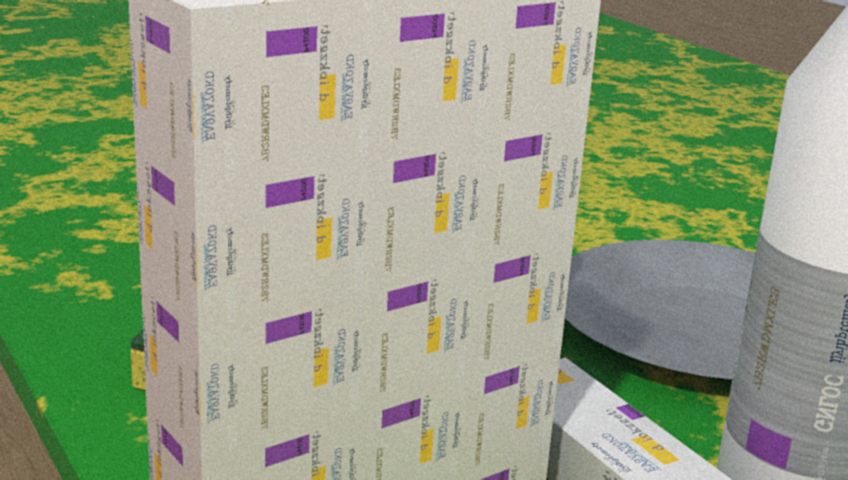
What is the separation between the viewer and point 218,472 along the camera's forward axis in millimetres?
489

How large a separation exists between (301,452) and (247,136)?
151 millimetres

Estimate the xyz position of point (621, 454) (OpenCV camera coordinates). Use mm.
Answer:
(104, 113, 614)

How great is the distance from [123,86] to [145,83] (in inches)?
35.61

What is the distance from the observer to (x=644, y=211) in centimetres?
105.0

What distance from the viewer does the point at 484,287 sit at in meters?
0.544

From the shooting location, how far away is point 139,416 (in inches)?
27.29

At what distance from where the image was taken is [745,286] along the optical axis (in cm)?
89.2

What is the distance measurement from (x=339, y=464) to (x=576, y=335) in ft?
1.072

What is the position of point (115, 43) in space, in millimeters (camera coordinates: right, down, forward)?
(-395, -252, 1497)

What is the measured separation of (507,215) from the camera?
536 mm

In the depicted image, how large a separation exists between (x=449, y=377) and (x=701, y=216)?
555 mm

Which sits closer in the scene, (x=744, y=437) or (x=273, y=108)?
(x=273, y=108)

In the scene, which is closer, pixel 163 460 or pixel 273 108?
pixel 273 108

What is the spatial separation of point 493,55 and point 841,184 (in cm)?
17.9

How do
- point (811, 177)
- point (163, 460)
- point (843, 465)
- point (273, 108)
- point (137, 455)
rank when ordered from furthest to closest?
point (137, 455)
point (843, 465)
point (811, 177)
point (163, 460)
point (273, 108)

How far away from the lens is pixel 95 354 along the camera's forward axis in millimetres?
758

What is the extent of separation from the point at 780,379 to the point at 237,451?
279 mm

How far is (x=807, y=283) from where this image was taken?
56.9 centimetres

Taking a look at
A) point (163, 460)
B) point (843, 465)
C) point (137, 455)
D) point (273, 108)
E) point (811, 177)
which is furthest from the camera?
point (137, 455)

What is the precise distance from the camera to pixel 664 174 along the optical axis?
114.5cm

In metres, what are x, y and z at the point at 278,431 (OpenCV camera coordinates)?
(-0.062, 0.082, 0.501)

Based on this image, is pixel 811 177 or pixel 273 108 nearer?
pixel 273 108
